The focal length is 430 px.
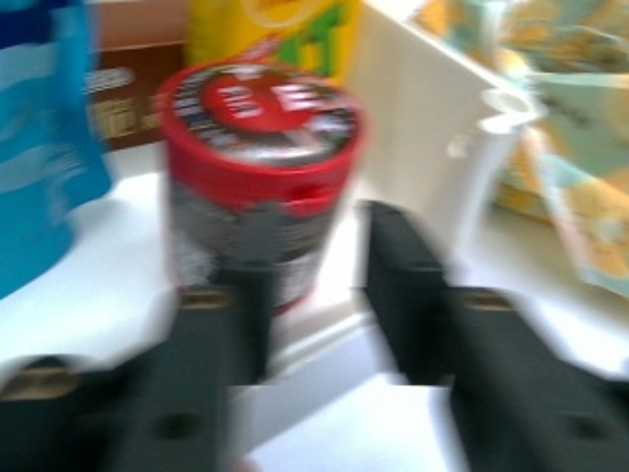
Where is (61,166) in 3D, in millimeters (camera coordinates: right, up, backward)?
(-101, 28, -164)

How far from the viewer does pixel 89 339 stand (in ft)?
0.479

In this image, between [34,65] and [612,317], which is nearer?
[34,65]

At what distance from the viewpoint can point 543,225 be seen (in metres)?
0.246

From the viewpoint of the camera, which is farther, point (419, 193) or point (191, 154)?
point (419, 193)

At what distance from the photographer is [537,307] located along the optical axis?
0.203 meters

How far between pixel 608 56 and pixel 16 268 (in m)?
0.390

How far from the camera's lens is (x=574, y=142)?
0.612 feet

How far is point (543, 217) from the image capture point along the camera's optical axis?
0.771 feet

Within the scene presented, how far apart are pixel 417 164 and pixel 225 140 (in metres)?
0.115

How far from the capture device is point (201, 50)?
179 mm

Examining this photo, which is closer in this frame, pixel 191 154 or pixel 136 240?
pixel 191 154

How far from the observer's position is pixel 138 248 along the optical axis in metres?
0.176

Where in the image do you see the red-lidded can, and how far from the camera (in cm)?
(258,177), 11.0 cm

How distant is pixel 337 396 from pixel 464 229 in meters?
0.076

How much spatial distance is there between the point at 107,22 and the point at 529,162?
20.1 centimetres

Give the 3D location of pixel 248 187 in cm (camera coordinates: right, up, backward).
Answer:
(-1.7, 1.3, -11.0)

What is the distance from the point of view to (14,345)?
0.139 m
